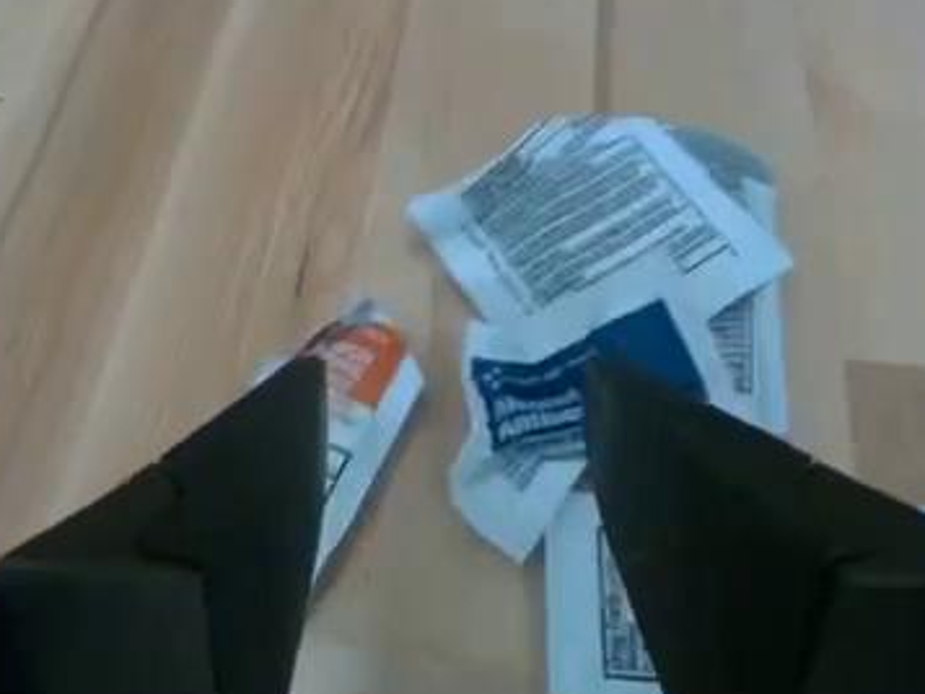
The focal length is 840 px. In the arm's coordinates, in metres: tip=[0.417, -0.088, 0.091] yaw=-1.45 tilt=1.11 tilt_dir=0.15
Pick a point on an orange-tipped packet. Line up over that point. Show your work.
Orange-tipped packet: pixel (356, 402)
Going straight down, the gripper lands at: (460, 517)
Gap right in the image ~ -0.017 m
Gap up in the image ~ 0.020 m
Image right, in the arm's axes = (cos(yaw), sin(yaw)) = (cos(-1.45), sin(-1.45)) = (0.121, -0.993)
Image up, in the arm's axes = (-sin(yaw), cos(yaw)) = (0.993, 0.121)
Move = gap right * image right + gap up * image up = -0.017 * (0.121, -0.993) + 0.020 * (0.993, 0.121) = (0.018, 0.019) m
Goal = tip + move = (0.417, -0.088) + (0.018, 0.019) = (0.435, -0.069) m
Distance to move = sqrt(0.018**2 + 0.019**2) = 0.026 m
Lined up before the move (within 0.02 m)? 0.026 >= 0.02, so no
